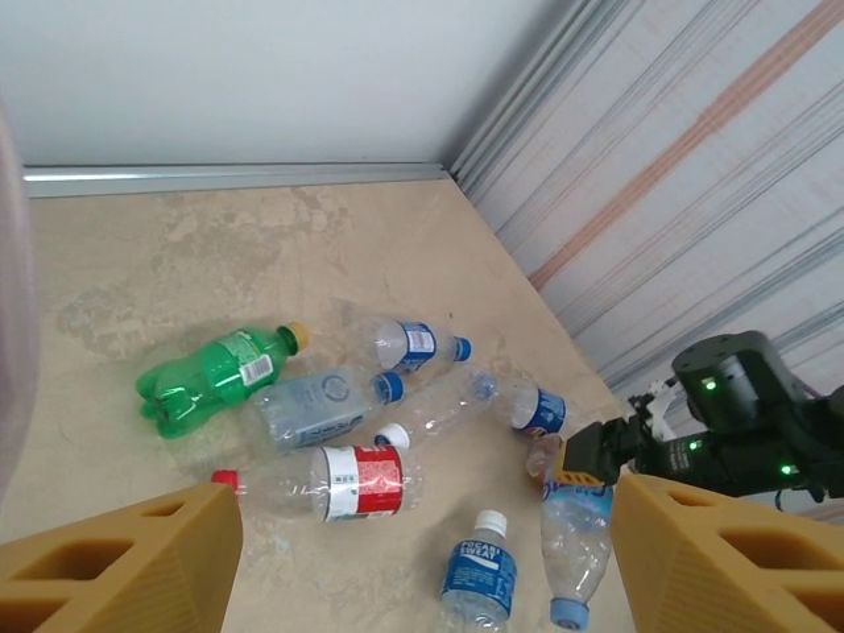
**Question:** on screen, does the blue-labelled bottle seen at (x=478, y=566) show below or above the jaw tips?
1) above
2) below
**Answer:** 2

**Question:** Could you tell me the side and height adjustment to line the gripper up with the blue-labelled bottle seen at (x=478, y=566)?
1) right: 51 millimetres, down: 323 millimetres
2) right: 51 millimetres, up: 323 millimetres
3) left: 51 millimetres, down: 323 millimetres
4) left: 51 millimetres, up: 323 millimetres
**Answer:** 1

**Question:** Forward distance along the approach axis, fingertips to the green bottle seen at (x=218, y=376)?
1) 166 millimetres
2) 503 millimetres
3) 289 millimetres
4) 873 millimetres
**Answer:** 3

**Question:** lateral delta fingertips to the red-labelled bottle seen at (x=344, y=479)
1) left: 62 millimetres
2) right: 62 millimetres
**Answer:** 1

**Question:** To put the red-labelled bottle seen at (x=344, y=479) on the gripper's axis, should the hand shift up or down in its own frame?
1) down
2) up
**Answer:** 1

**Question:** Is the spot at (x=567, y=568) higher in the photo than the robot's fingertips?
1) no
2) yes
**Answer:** 1

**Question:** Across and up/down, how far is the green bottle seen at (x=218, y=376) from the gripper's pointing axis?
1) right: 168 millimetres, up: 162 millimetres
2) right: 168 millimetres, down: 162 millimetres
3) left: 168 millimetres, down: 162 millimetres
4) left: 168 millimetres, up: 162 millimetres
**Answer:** 3

